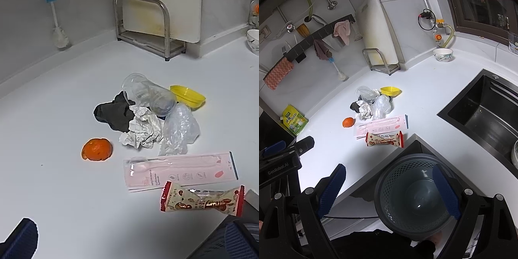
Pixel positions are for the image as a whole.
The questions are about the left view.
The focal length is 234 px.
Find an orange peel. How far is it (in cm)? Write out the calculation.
Pixel: (97, 149)
Opposite edges: (82, 149), (112, 149)
Apparent size = 112 - 82 = 30 px
Real size: about 5.3 cm
Depth = focal length * real size / apparent size = 234 * 5.3 / 30 = 41.3 cm
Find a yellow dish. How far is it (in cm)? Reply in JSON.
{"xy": [186, 96], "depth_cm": 47.0}
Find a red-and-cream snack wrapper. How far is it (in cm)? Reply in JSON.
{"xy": [202, 201], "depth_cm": 31.7}
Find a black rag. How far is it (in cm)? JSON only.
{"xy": [114, 115], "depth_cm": 42.4}
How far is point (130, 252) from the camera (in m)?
0.301
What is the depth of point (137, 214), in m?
0.335
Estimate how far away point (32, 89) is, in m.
0.561
